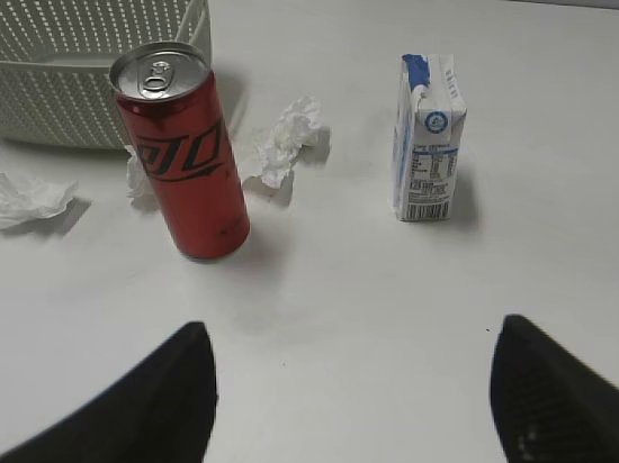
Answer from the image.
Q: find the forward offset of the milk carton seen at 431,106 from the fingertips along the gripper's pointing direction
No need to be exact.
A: ~0.25 meters
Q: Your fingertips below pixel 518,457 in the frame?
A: no
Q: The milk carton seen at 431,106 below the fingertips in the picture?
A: no
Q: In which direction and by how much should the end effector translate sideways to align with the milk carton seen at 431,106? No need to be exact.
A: right: 0.05 meters
